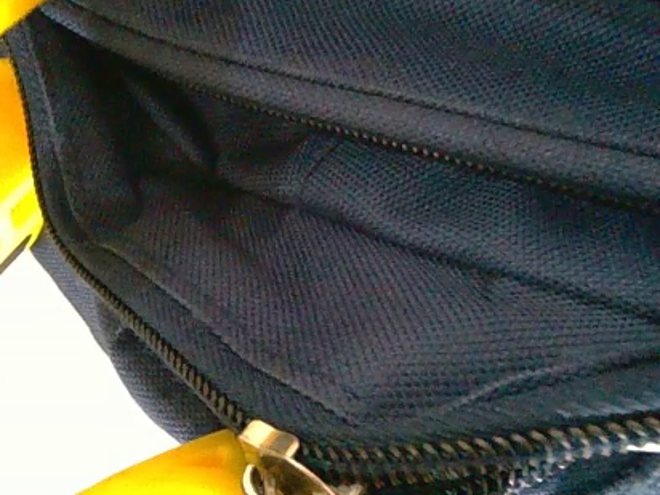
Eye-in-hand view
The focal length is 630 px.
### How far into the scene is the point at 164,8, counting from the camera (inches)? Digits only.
3.6

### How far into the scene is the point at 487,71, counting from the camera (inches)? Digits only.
3.4

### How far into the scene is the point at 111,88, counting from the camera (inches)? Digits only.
3.9

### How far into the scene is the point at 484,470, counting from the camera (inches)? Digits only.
2.8

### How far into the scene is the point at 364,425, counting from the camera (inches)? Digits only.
2.9

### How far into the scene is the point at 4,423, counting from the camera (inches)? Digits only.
6.7

